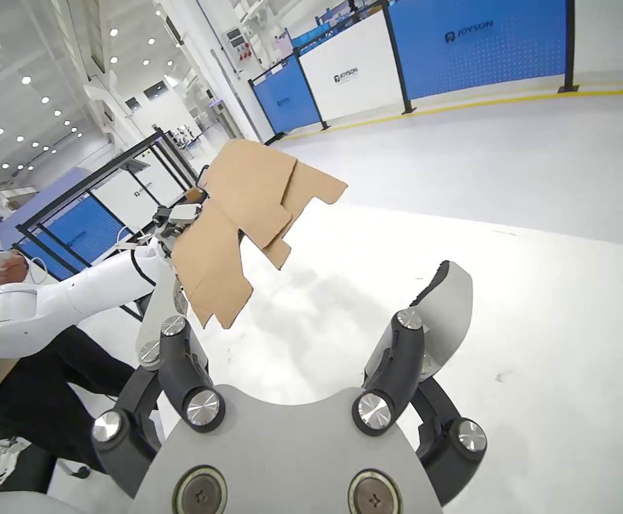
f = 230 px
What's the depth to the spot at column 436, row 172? I'd estimate 1.667 meters.
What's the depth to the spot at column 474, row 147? I'd estimate 1.666 meters.
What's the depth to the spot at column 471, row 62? I'd estimate 1.995 meters.
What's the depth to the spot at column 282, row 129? I'd estimate 4.277 meters.
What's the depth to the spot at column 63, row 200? I'd estimate 1.047 meters.
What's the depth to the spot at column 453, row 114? I'd estimate 2.191 meters.
